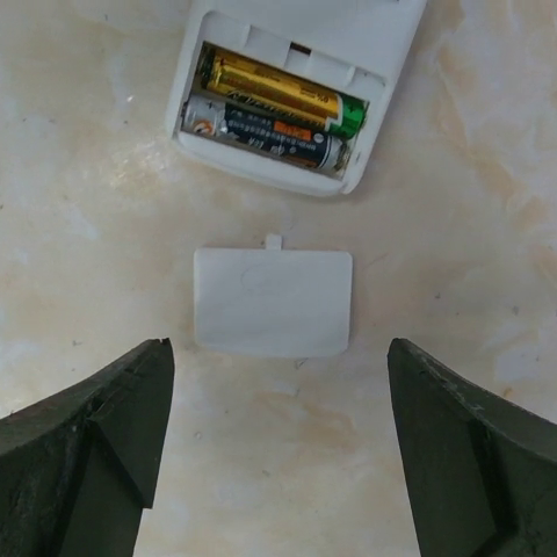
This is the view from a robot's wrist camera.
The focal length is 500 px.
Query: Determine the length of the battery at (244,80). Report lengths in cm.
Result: Approximately 4.5 cm.
